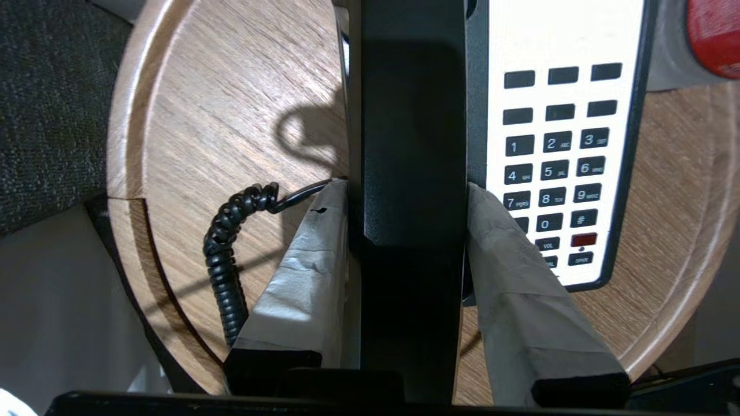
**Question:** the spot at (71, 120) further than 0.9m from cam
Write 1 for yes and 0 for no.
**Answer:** 0

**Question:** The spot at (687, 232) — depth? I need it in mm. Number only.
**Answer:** 260

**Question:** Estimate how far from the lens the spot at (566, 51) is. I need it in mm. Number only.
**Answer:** 164

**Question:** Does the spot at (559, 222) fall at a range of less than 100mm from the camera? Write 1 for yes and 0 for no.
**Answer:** 0

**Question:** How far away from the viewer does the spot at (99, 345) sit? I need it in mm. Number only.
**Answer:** 457

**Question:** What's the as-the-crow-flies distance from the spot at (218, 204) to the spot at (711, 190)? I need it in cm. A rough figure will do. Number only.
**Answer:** 32

